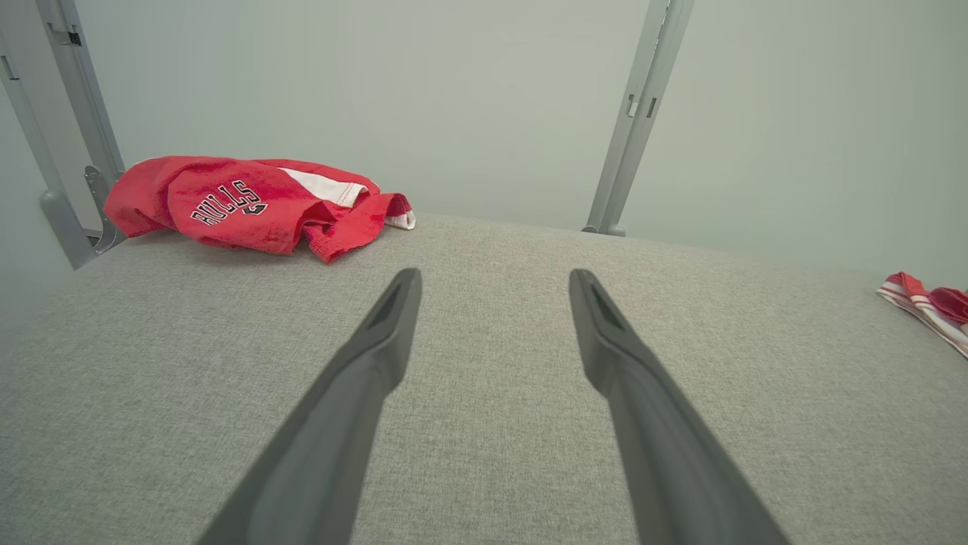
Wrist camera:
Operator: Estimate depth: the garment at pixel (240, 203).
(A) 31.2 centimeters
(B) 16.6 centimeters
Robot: (A) 31.2 centimeters
